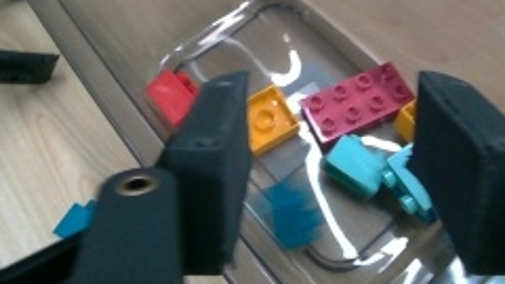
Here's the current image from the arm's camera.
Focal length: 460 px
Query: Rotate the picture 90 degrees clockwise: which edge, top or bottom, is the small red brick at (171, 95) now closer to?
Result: Top.
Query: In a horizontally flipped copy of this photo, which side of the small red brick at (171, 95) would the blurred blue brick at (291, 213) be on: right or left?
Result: Left.
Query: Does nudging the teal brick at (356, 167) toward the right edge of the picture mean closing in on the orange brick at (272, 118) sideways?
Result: No.
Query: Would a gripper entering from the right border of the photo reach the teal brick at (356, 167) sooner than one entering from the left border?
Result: Yes.
